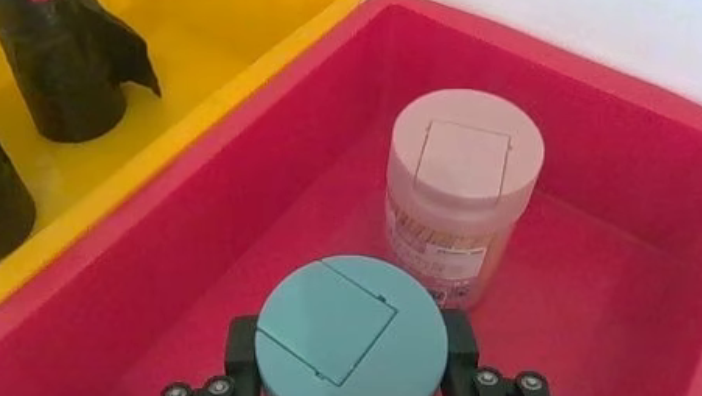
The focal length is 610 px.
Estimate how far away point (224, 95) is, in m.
0.234
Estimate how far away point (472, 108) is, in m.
0.209
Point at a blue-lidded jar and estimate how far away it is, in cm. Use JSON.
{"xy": [347, 332], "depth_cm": 15.2}
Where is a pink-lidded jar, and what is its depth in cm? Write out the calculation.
Pixel: (463, 178)
Opposite edges: (388, 159), (517, 222)
Apparent size = sqrt((517 - 388)^2 + (222 - 159)^2) = 144 px
Physical size ≈ 4.7 cm
Distance = focal length * physical size / apparent size = 610 * 4.7 / 144 = 19.9 cm
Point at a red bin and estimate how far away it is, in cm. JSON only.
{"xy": [572, 92], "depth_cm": 24.5}
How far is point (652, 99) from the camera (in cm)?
23.4
